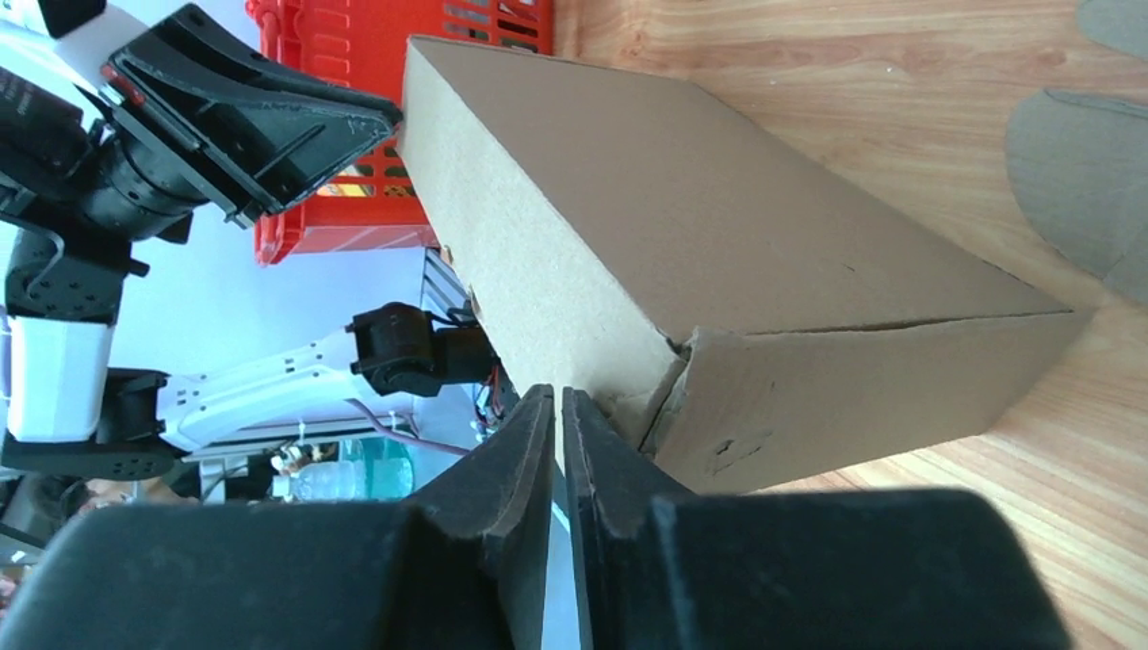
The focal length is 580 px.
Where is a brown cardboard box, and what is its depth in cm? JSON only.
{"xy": [791, 341], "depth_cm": 13.4}
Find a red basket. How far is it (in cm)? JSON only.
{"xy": [336, 39], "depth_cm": 42.6}
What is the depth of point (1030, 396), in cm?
21.9
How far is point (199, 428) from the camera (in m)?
0.544
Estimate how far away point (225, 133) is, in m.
0.293
